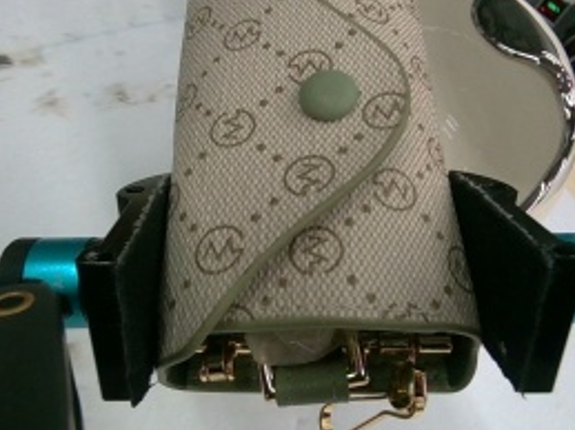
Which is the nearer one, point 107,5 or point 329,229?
point 329,229

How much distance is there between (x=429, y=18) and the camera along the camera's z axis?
0.709 feet

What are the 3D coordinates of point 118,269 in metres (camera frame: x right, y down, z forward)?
(-0.027, 0.009, 0.075)

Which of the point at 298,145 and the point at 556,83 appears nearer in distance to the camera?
the point at 298,145

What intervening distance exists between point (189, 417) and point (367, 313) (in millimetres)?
144

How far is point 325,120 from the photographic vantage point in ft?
0.325

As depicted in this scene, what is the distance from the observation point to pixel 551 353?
0.079 metres

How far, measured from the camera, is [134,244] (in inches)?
3.20

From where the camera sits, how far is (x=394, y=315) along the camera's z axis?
0.083m

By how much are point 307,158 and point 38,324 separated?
56 mm

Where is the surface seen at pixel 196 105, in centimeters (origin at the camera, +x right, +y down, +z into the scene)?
(-2.0, -2.4, 10.6)

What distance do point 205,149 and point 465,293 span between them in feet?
0.192

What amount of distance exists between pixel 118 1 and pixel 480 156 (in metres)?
0.256

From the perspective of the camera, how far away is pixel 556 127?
0.176 m

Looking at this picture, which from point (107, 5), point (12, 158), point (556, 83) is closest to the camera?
point (556, 83)

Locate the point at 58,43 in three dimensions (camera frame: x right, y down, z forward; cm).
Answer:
(-13.8, -10.4, 29.0)

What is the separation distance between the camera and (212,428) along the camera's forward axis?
0.647 feet

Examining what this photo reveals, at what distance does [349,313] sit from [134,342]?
3.7 centimetres

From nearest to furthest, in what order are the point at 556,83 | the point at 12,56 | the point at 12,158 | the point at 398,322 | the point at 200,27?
the point at 398,322, the point at 200,27, the point at 556,83, the point at 12,158, the point at 12,56

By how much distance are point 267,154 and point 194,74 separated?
0.032m

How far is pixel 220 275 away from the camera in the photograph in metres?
0.087

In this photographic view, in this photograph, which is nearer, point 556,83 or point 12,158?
point 556,83

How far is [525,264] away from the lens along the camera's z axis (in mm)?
80
